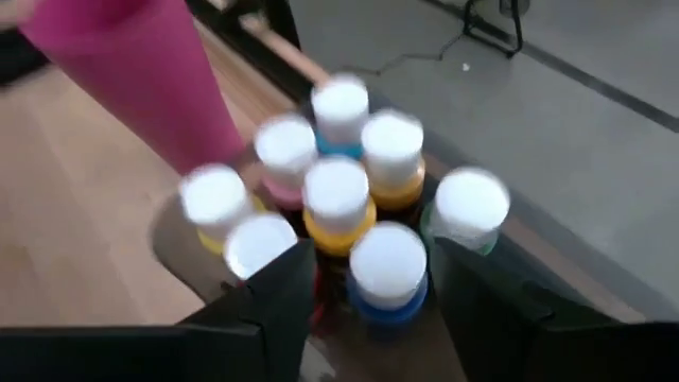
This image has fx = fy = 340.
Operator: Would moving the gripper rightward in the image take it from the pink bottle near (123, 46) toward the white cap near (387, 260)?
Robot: yes
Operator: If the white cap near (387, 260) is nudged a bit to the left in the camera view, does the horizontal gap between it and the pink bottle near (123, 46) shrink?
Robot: yes
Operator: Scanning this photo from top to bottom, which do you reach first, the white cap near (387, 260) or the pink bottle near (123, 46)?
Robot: the pink bottle
